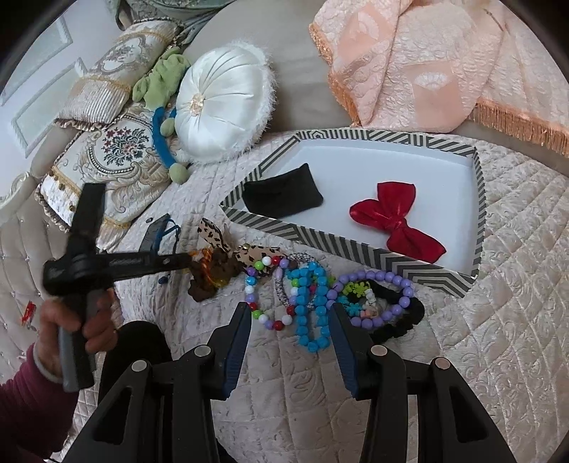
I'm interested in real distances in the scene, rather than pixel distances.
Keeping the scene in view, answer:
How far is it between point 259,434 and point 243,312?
130mm

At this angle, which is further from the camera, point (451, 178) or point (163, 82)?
point (163, 82)

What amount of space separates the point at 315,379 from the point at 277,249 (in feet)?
0.498

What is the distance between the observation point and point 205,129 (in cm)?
51.3

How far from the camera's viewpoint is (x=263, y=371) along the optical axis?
0.532ft

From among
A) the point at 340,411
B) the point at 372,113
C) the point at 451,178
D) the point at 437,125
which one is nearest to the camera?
the point at 340,411

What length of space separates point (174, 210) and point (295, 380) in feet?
1.534

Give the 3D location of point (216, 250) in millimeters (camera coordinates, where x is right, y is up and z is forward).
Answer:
(-80, -21, 250)

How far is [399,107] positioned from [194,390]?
0.500 meters

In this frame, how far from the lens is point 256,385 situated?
155 millimetres

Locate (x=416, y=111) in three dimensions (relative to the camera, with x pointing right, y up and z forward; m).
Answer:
(0.255, 0.242, 0.326)

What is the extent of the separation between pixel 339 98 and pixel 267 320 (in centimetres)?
45.8

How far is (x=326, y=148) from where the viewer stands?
1.288 feet

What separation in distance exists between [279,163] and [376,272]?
0.277 m

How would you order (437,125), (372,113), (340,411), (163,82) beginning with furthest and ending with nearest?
1. (163,82)
2. (372,113)
3. (437,125)
4. (340,411)

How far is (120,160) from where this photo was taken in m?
0.551

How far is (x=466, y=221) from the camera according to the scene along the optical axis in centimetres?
18.2

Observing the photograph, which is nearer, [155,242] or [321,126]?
[155,242]

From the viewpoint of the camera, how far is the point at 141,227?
52.2 centimetres

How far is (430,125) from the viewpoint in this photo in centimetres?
32.3

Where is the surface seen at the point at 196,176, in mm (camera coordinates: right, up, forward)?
(-247, 158, 577)

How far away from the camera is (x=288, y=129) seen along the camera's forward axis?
0.609 meters

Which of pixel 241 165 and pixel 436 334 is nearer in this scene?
pixel 436 334
